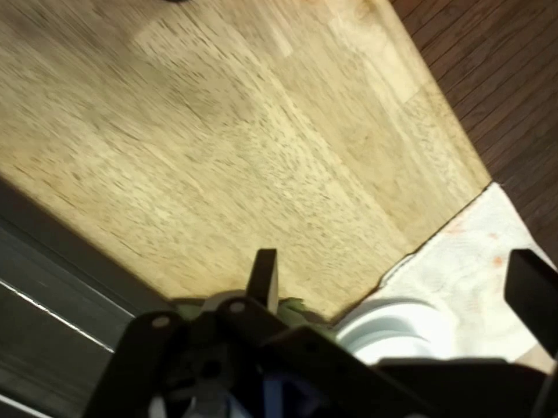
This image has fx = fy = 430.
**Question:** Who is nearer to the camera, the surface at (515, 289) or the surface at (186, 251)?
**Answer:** the surface at (515, 289)

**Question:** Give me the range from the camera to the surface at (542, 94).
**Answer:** 1479 mm

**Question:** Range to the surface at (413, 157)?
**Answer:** 405 mm

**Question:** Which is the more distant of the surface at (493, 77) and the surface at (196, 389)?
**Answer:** the surface at (493, 77)

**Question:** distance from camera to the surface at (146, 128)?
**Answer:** 348 mm

